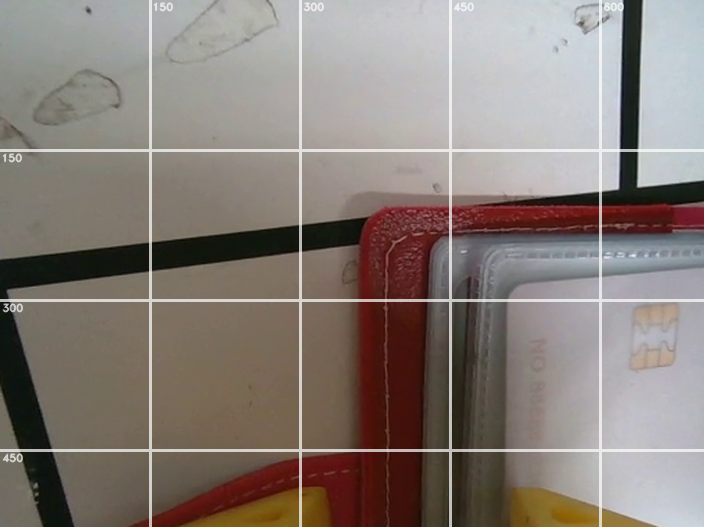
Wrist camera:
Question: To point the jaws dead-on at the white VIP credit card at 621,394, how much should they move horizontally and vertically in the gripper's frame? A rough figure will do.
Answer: right 35 mm / up 17 mm

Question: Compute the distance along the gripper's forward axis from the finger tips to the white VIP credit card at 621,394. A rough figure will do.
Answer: 10 mm

